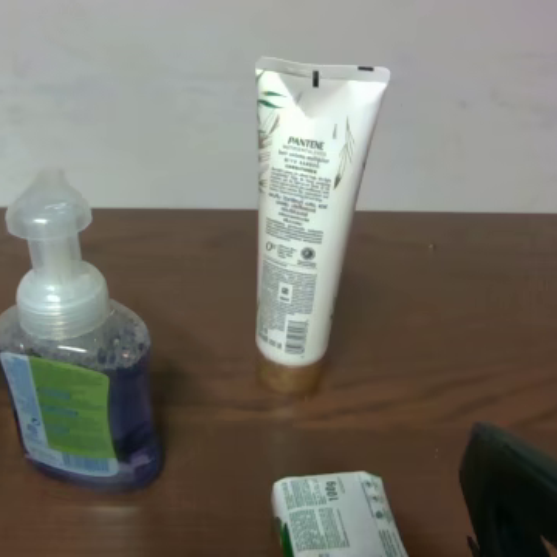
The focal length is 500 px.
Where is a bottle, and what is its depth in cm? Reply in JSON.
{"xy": [68, 339], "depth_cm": 22.6}
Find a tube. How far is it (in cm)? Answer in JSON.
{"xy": [316, 99], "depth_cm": 26.1}
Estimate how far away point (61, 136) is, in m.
0.575
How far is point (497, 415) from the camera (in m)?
0.330
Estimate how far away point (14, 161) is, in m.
0.590
